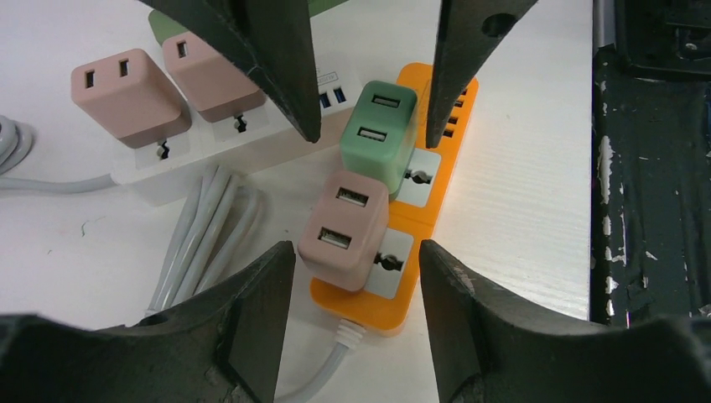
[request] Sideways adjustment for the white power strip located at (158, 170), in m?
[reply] Maybe 0.117 m to the left.
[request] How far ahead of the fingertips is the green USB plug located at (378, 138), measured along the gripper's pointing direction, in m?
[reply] 0.038 m ahead.
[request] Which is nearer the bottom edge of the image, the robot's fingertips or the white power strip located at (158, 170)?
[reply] The robot's fingertips are nearer the bottom of the image than the white power strip located at (158, 170).
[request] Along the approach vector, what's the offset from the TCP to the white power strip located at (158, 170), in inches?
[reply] About 2.8 in.
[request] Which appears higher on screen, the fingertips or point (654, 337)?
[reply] The fingertips are higher in the photo.
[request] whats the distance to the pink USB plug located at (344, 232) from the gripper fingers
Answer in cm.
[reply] I estimate 1.6 cm.
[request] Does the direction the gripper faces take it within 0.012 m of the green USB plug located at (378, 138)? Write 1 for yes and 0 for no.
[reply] 0
